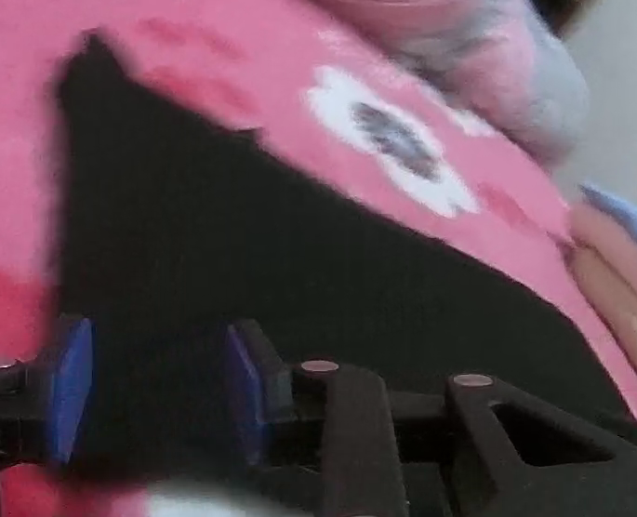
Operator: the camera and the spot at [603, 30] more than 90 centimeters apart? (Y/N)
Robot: Y
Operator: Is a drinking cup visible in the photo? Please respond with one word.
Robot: No
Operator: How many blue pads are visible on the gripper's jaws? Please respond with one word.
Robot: Two
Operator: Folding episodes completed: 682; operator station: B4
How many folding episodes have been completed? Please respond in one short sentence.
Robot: A total of 682 folding episodes have been completed.
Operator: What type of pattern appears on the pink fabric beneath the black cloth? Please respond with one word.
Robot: Floral
